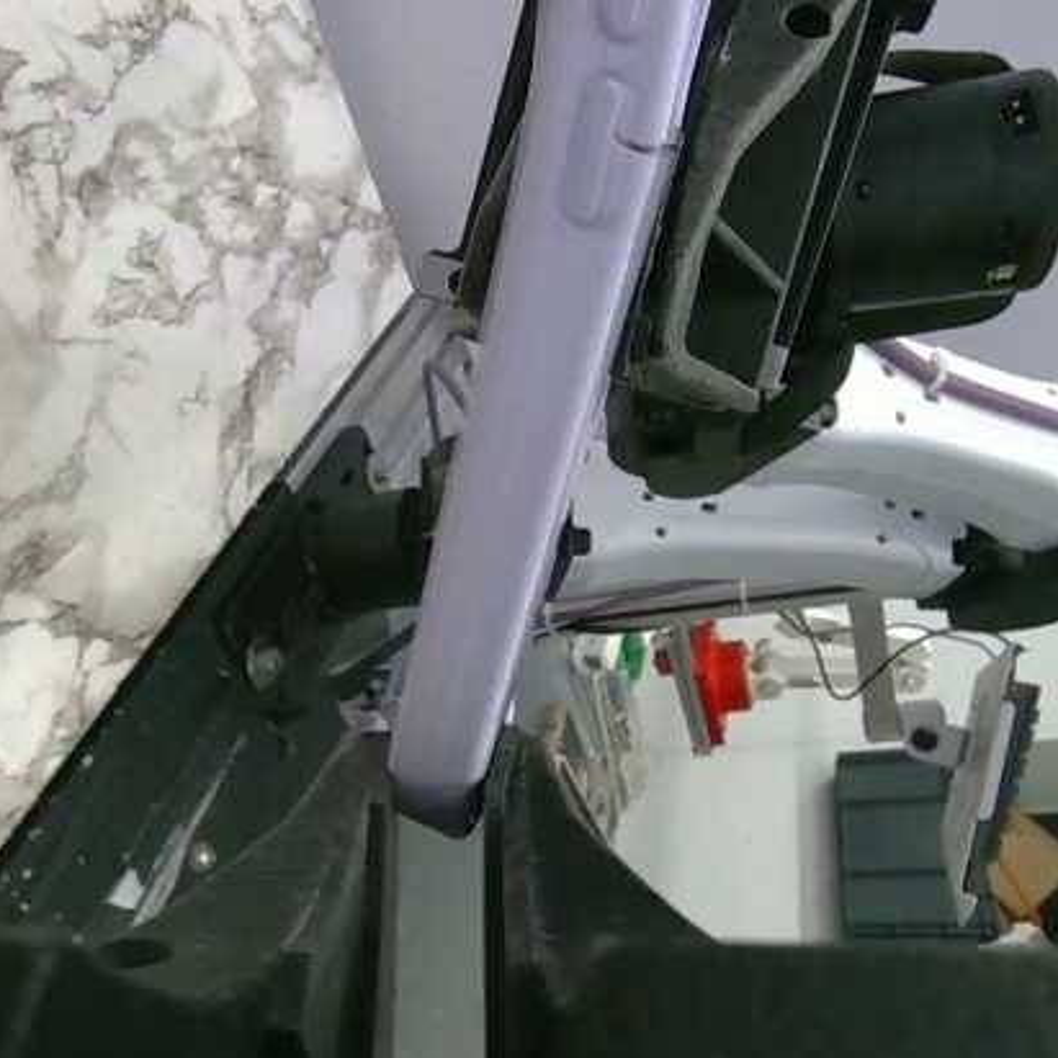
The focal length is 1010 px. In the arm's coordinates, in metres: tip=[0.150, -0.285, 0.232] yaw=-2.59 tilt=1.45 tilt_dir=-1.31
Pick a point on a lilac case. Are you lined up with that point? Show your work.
Lilac case: at (613, 70)
Spot straight below the gripper: left of the image
Error right in the image ≈ -0.074 m (as if seen from straight overhead; perspective puts the point's pixel right of the landing spot)
Error up in the image ≈ 0.034 m
Image right, in the arm's axes = (cos(yaw), sin(yaw)) = (cos(-2.59), sin(-2.59)) = (-0.852, -0.524)
Image up, in the arm's axes = (-sin(yaw), cos(yaw)) = (0.524, -0.852)
Move = error right × image right + error up × image up = -0.074 × (-0.852, -0.524) + 0.034 × (0.524, -0.852) = (0.081, 0.010) m
Target = tip + move = (0.150, -0.285) + (0.081, 0.010) = (0.231, -0.275) m
Distance to move = √(0.081² + 0.010²) = 0.082 m
Lined up (within 0.02 m)? 0.082 ≥ 0.02, so no
